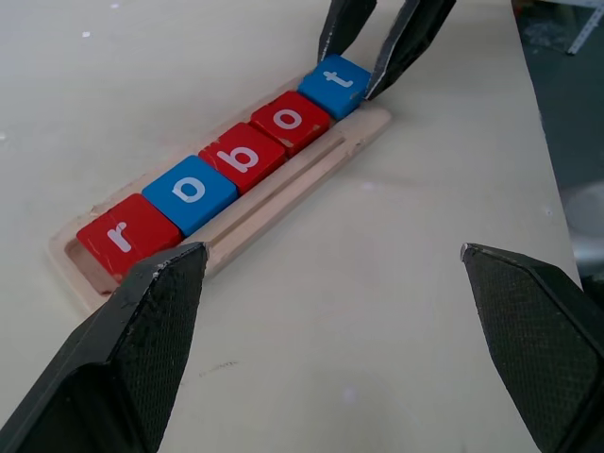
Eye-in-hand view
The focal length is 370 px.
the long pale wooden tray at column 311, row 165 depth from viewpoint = 18cm.
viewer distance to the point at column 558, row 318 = 6cm.
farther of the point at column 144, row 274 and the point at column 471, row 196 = The point at column 471, row 196.
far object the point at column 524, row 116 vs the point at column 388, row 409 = The point at column 524, row 116.
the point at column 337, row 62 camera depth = 20cm.
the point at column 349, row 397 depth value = 13cm.
